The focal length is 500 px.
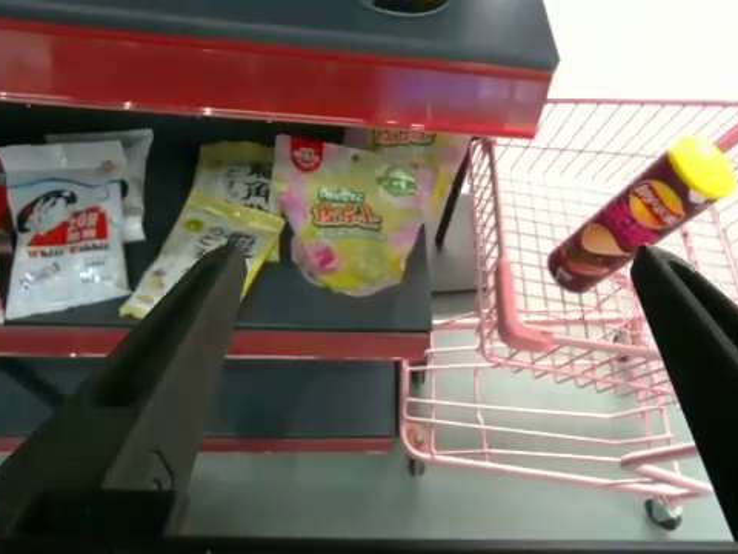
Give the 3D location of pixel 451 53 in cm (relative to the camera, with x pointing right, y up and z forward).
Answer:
(4.5, 12.2, 27.2)

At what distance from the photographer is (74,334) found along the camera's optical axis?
0.625 meters

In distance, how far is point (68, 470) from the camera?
64 millimetres

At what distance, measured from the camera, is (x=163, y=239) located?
67.5 cm

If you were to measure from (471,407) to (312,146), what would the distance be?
30.46 inches

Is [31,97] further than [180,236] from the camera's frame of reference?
No

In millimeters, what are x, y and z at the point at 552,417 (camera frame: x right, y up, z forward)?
(420, -323, 1131)

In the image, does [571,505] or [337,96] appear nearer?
[337,96]

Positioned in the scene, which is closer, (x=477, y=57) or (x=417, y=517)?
(x=477, y=57)

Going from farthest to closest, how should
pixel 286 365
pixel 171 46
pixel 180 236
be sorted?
pixel 286 365 → pixel 180 236 → pixel 171 46

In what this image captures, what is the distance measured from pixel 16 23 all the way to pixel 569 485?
1.158 meters

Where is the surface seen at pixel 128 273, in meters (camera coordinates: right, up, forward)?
(-0.300, 0.004, 0.648)

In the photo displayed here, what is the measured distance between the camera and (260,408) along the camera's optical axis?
3.206 feet

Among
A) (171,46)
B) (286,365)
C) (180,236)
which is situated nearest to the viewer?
(171,46)

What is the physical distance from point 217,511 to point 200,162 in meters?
0.682

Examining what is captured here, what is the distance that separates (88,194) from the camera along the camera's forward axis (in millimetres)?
650

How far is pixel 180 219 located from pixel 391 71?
1.565 ft

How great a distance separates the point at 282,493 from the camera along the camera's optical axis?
1.021 m

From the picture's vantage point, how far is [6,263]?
63.7 centimetres

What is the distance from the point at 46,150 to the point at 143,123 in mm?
125

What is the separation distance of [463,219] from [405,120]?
1.104 metres

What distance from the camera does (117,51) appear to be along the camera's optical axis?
0.265 meters

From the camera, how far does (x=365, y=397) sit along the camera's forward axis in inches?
39.21
